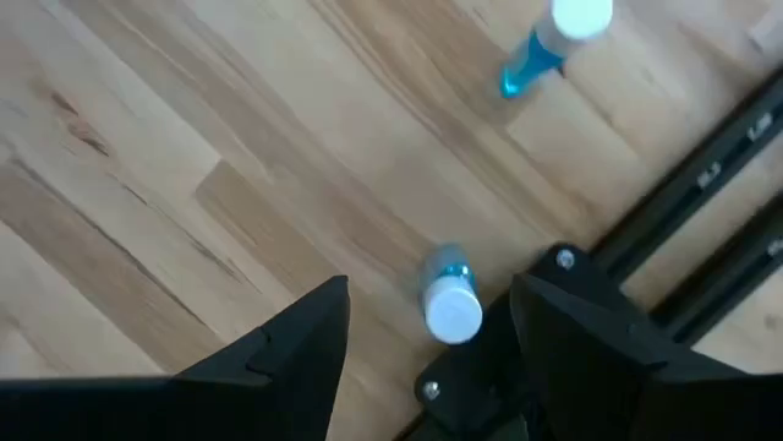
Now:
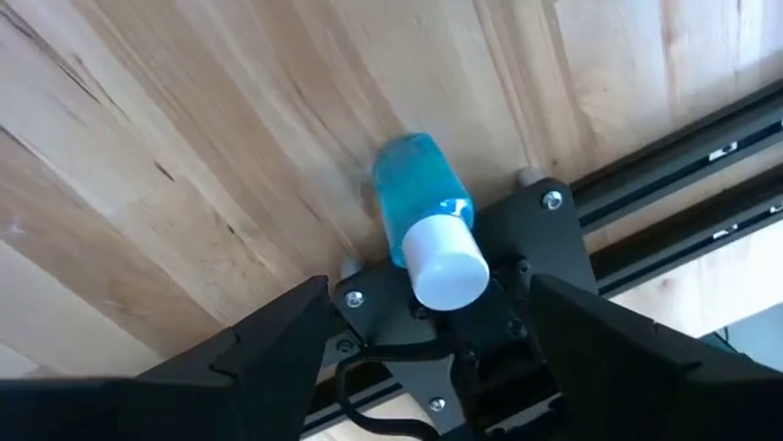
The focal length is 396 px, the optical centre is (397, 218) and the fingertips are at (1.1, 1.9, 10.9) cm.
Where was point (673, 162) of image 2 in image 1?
[666, 199]
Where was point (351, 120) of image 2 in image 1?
[399, 252]
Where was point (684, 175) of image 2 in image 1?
[687, 206]
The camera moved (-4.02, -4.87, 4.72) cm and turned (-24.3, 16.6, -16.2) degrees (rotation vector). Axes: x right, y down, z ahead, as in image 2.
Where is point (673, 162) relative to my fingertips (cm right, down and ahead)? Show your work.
In image 1: (666, 199)
Lens distortion: small
Without the rotation = (666, 199) rotated by (24.3, -16.6, 16.2) degrees = (553, 93)
Parallax in x = 553 - 673 = -120 px
Pixels from centre = 553 - 397 = 156 px
Depth = (focal length × move right - pixels from centre × move ahead) / parallax = (396 × (-4.02) - 156 × 4.72) / (-120) = (-1591.92 - 736.32) / (-120) = -2328.24 / (-120) = 19.4 cm
Right of the camera ≈ 13.7 cm
Down from the camera ≈ -2.8 cm
Offset = (right, down, depth) - fingertips = (13.7, -2.8, 19.4) - (1.1, 1.9, 10.9) = (12.6, -4.7, 8.5) cm
Between the fingers? no
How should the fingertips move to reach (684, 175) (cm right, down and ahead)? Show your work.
In image 1: (687, 206)
Lens distortion: small
Without the rotation = (687, 206) rotated by (24.3, -16.6, 16.2) degrees = (565, 105)
Parallax in x = 565 - 684 = -119 px
Pixels from centre = 565 - 397 = 168 px
Depth = (focal length × move right - pixels from centre × move ahead) / parallax = (396 × (-4.02) - 168 × 4.72) / (-119) = (-1591.92 - 792.96) / (-119) = -2384.88 / (-119) = 20.0 cm
Right of the camera ≈ 14.7 cm
Down from the camera ≈ -2.2 cm
Offset = (right, down, depth) - fingertips = (14.7, -2.2, 20.0) - (1.1, 1.9, 10.9) = (13.6, -4.1, 9.1) cm
Between the fingers? no
